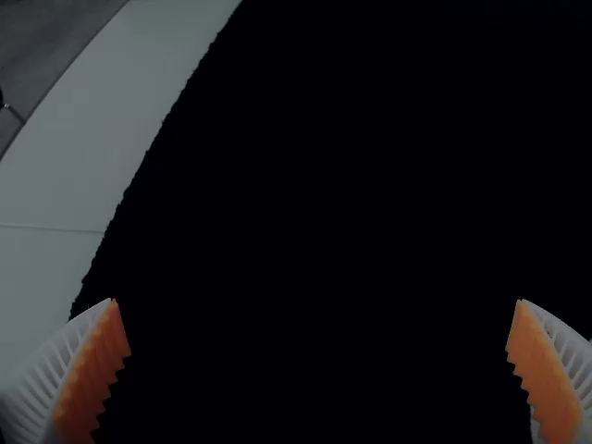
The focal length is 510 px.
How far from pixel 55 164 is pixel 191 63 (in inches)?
6.72

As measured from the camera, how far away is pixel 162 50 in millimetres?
499

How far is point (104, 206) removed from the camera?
0.356 metres

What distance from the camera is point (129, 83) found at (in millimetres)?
463

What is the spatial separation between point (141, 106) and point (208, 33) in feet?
0.439

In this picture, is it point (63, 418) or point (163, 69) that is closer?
point (63, 418)

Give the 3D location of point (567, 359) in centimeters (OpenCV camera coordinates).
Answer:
(5.6, 2.9, 10.0)

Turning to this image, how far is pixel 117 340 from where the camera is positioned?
0.119 metres

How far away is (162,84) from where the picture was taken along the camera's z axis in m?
0.452

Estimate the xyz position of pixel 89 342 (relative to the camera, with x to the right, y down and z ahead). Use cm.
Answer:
(-5.4, 2.6, 10.4)

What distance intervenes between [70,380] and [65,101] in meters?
0.468

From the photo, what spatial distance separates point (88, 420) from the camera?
0.318ft

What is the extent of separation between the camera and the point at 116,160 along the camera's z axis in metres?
0.388

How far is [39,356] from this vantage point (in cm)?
9.4

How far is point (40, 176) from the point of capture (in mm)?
391

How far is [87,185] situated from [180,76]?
151 mm

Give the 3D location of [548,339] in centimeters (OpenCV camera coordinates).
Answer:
(5.3, 2.5, 10.6)

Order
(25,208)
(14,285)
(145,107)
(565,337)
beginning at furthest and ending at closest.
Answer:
(145,107)
(25,208)
(14,285)
(565,337)

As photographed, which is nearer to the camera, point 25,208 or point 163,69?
point 25,208

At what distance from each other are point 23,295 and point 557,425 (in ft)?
1.136

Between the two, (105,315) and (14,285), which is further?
(14,285)

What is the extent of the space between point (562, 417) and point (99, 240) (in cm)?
32.6

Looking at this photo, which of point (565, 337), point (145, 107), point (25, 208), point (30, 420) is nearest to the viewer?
point (30, 420)
